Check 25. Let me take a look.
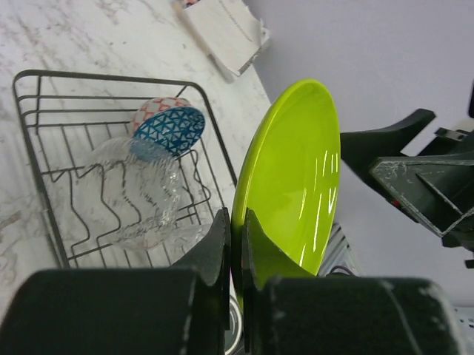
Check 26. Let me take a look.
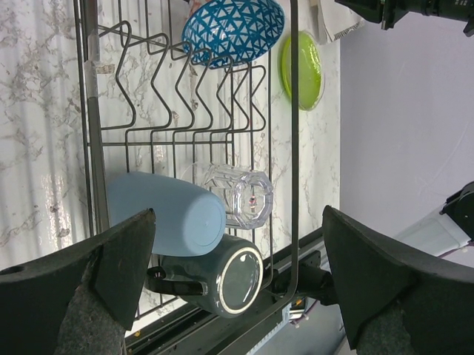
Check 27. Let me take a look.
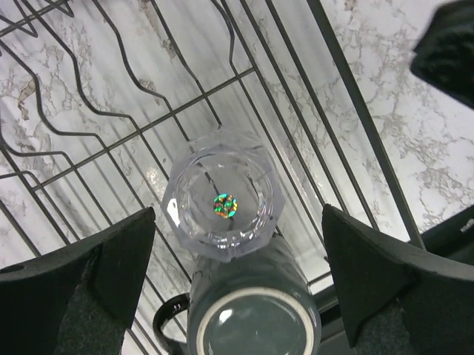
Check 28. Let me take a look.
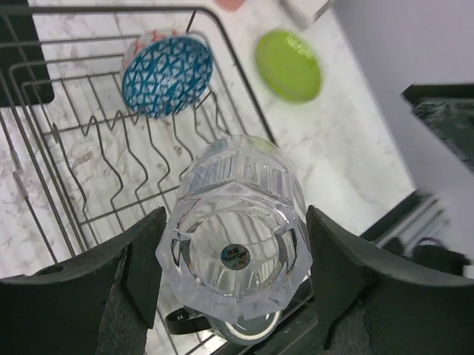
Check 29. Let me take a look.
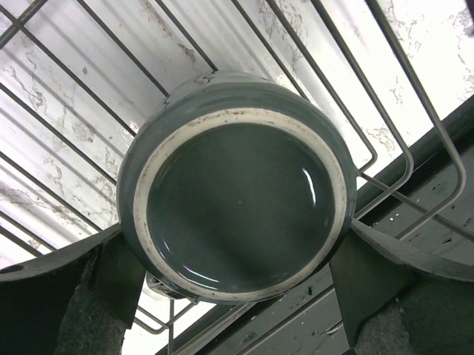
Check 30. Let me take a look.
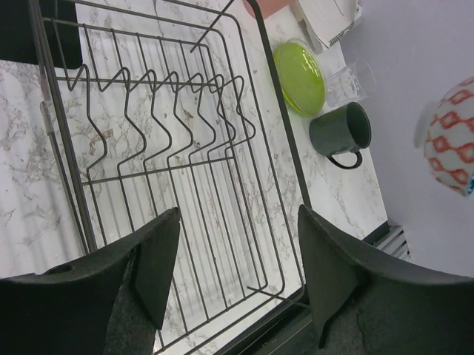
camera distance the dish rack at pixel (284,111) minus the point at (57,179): 7.7 centimeters.
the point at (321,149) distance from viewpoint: 58.1 centimeters.
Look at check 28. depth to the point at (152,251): 12.0 centimeters.
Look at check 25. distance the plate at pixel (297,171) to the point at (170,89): 42.4 centimeters.
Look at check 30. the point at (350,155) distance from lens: 67.2 centimeters.
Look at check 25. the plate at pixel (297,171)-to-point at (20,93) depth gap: 16.7 centimeters.
